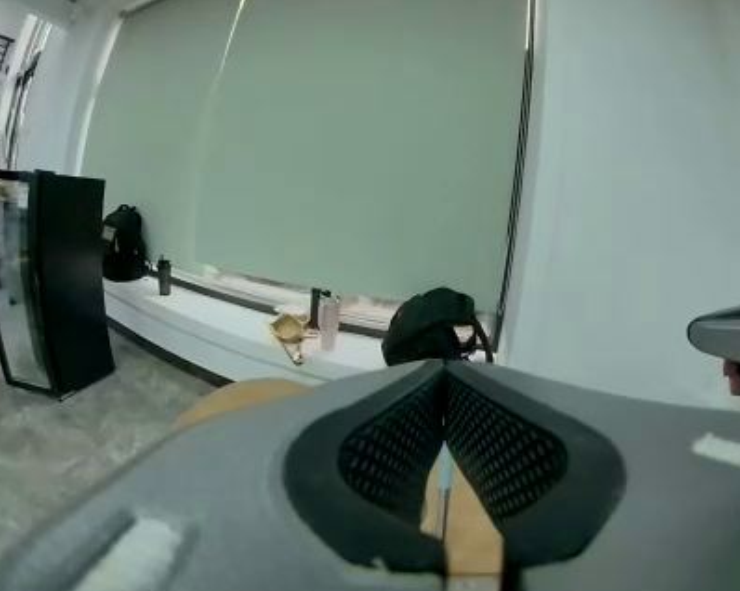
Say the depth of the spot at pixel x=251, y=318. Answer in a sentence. Relative to the camera, the spot at pixel x=251, y=318 sits at a depth of 1.567 meters.
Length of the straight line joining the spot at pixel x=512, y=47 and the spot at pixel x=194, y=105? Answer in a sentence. The direct distance between the spot at pixel x=512, y=47 and the spot at pixel x=194, y=105 works out to 1.831 meters.
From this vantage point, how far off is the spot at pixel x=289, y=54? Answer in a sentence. In camera coordinates, the spot at pixel x=289, y=54 has a depth of 1.152 meters.
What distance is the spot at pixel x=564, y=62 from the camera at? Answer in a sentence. The picture puts the spot at pixel x=564, y=62 at a depth of 0.661 meters.
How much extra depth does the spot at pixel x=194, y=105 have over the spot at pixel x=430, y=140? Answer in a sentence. Along the viewing axis, the spot at pixel x=194, y=105 lies beyond the spot at pixel x=430, y=140 by 0.304 meters.
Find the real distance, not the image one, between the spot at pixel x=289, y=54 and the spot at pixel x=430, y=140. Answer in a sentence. As the crow flies, the spot at pixel x=289, y=54 to the spot at pixel x=430, y=140 is 0.919 meters.
